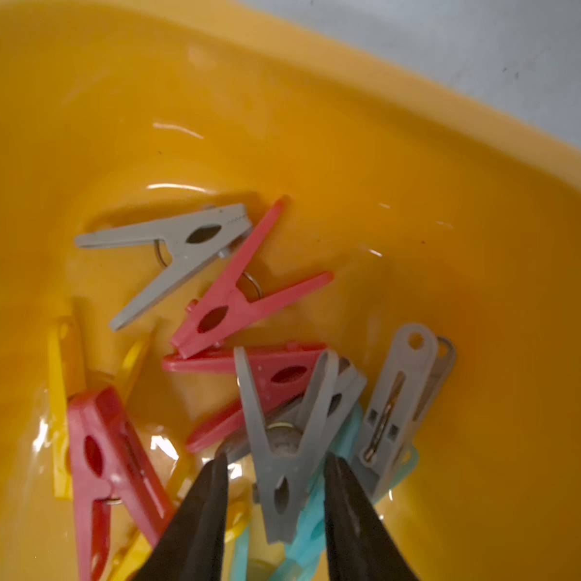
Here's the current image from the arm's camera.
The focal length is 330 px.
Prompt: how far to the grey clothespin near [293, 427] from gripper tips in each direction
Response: Right by 0.4 cm, up by 0.8 cm and forward by 1.0 cm.

